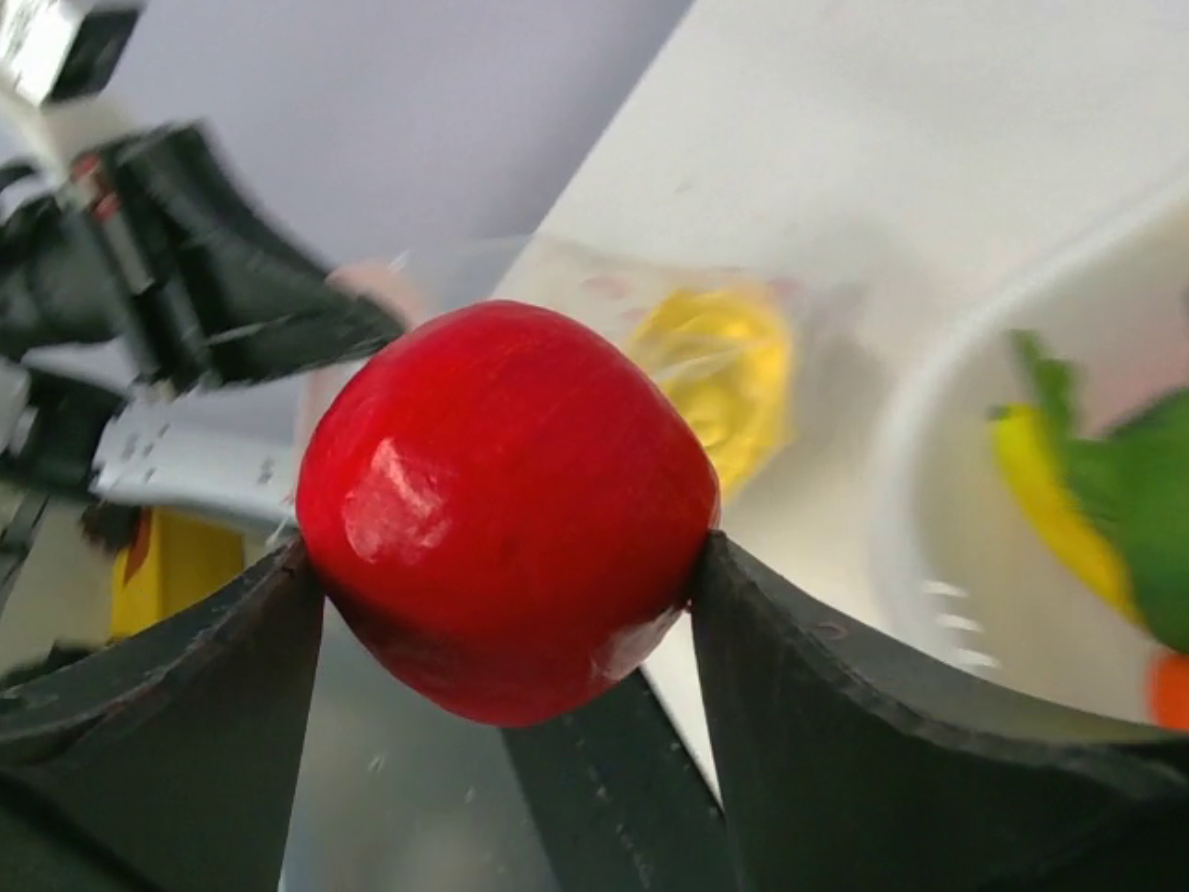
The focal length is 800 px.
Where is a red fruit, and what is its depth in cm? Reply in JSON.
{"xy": [508, 484], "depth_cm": 11.2}
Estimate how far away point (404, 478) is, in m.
0.114
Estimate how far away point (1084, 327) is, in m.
0.268
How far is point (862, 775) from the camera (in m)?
0.071
